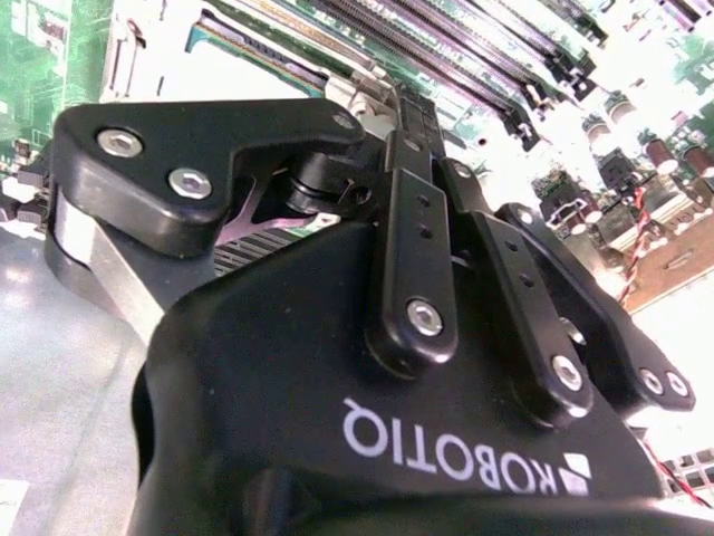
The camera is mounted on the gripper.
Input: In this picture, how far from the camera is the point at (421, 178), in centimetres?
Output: 10.0 cm
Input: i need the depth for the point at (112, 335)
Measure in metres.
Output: 0.178 m
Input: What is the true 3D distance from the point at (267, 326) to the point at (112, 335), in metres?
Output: 0.150 m
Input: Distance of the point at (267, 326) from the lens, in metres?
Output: 0.058 m
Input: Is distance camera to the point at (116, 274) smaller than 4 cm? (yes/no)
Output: no
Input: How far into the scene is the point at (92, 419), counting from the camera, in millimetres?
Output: 158 mm
